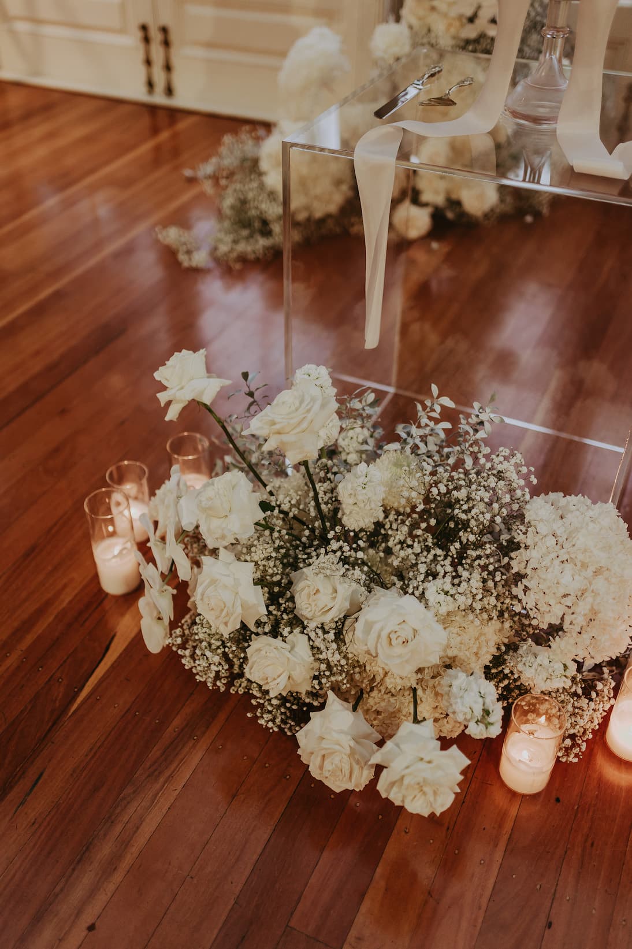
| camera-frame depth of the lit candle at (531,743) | 4.5 feet. |
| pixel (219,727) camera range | 4.8 feet. |
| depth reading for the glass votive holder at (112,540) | 5.2 feet. |
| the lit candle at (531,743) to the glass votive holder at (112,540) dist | 1.8 feet. |
